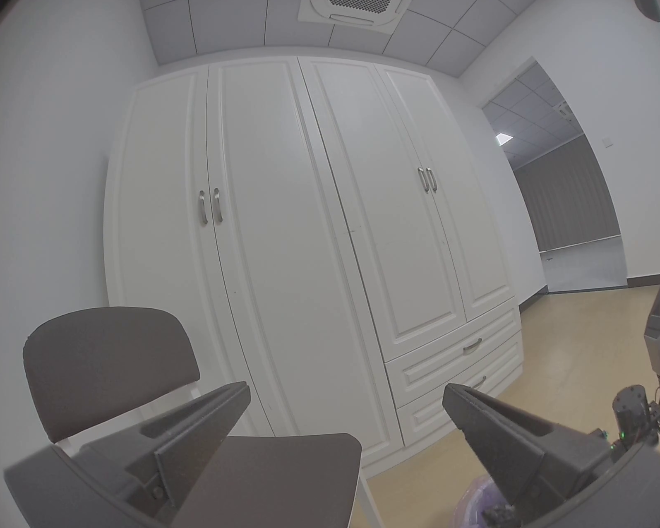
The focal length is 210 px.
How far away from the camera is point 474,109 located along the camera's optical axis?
1963 millimetres

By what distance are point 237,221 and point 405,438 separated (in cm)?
93.2

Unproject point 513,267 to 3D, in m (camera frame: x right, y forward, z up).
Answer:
(1.725, 1.613, -0.003)

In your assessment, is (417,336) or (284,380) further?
(417,336)

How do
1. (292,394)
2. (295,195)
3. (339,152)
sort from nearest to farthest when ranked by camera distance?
(292,394)
(295,195)
(339,152)

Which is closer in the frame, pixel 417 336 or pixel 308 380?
pixel 308 380

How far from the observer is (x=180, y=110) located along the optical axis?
24.63 inches

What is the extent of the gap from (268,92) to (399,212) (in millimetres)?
701

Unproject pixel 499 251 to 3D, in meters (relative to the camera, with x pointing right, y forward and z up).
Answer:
(0.809, 0.850, 0.075)

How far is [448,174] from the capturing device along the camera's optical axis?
843 mm

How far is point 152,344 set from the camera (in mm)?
374

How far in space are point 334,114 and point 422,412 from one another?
1.184 m

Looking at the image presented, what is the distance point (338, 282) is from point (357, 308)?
9.9 centimetres

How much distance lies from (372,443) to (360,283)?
562mm

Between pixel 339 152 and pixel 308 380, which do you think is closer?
pixel 308 380

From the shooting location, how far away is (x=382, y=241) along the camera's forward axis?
2.317ft

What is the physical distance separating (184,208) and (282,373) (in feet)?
1.875

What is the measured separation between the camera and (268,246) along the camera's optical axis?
0.620 metres

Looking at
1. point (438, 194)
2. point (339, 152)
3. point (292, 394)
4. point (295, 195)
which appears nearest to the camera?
point (292, 394)

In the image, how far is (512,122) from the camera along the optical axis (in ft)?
9.892

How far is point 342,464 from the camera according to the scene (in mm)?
263

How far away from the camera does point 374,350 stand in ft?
2.088

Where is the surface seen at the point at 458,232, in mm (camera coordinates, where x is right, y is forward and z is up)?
(530, 798, 139)
